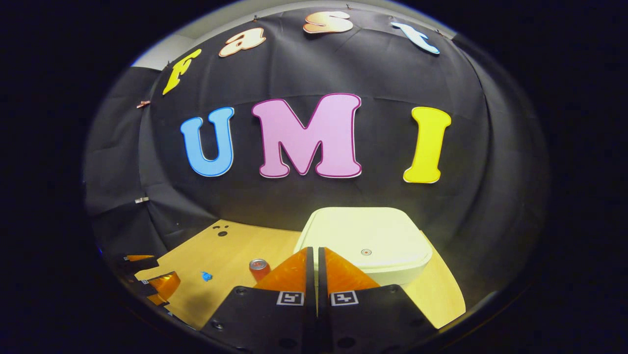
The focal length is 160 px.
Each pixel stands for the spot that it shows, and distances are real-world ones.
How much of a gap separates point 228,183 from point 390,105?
690 millimetres

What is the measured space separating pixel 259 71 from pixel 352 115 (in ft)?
1.214

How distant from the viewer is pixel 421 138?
1.308 feet

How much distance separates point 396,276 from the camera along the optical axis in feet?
0.472

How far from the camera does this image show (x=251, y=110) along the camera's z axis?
454 mm

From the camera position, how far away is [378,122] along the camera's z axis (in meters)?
0.413

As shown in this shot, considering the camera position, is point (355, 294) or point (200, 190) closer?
point (355, 294)

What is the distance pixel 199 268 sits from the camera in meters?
0.413

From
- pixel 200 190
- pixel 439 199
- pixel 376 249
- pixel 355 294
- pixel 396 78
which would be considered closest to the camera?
pixel 355 294

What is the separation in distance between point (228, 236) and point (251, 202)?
0.261 metres

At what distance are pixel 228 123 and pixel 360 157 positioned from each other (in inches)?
19.01

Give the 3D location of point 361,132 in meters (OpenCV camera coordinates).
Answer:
(0.143, -0.167, 0.437)

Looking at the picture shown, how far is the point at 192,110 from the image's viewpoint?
0.458 m

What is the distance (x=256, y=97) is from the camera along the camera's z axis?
1.421 feet

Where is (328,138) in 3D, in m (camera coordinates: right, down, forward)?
(0.044, -0.150, 0.460)

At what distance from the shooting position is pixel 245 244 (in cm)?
60.7

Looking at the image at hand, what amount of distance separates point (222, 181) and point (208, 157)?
5.29 inches

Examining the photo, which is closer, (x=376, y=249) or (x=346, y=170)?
(x=376, y=249)

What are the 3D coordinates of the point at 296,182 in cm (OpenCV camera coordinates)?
(-6.2, 0.2, 55.0)

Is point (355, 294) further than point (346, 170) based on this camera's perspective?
No

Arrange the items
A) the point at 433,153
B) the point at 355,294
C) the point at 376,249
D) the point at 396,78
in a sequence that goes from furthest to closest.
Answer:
1. the point at 433,153
2. the point at 396,78
3. the point at 376,249
4. the point at 355,294

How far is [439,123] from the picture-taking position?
356mm

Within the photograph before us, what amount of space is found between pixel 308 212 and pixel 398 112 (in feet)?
1.704
